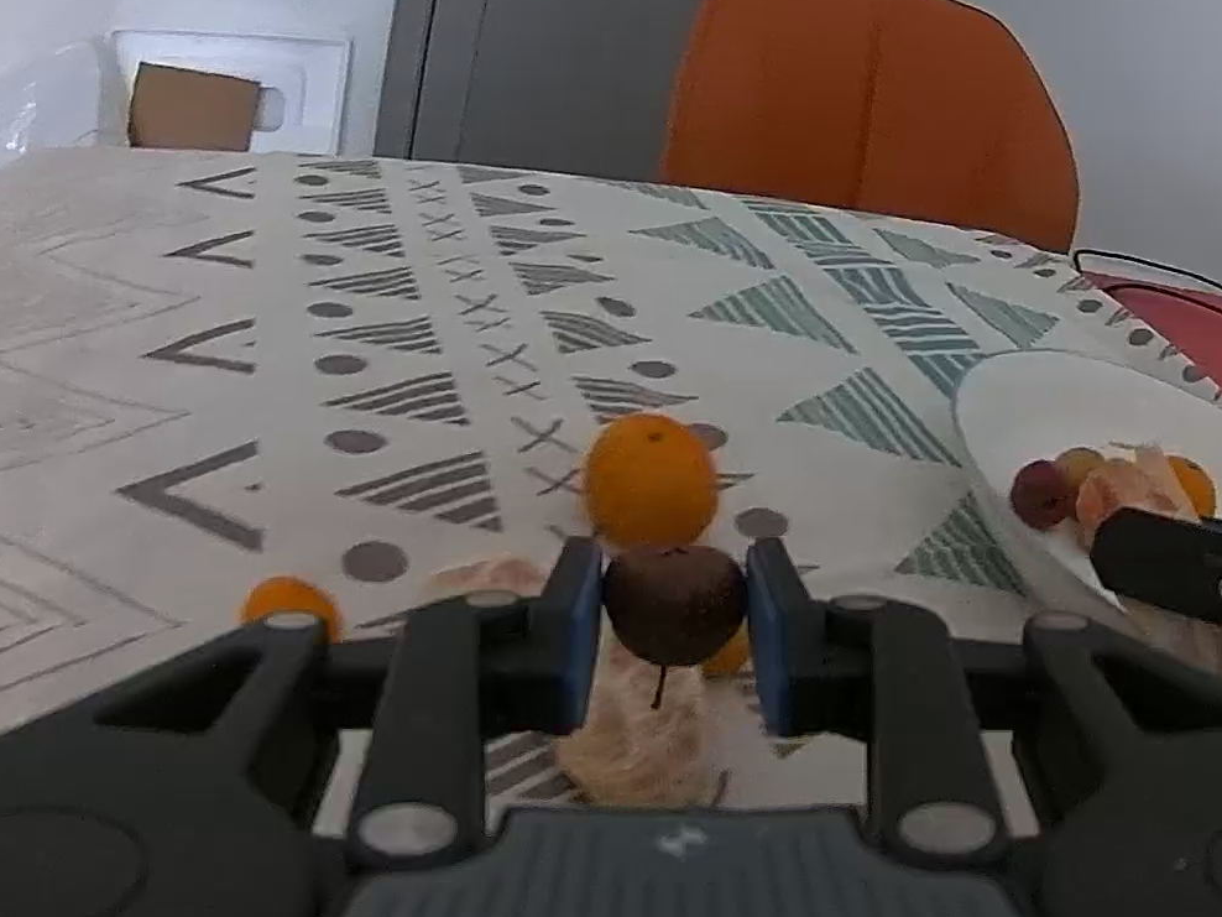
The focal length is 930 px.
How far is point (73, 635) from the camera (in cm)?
17.8
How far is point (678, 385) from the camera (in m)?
0.355
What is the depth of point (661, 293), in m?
0.421
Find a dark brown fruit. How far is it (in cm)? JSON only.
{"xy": [674, 603], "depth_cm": 13.1}
